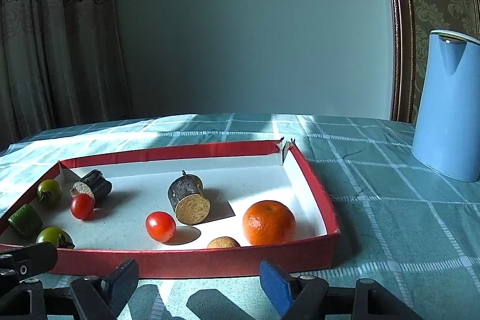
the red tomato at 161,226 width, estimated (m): 0.027
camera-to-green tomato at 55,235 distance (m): 0.209
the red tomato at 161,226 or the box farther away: box
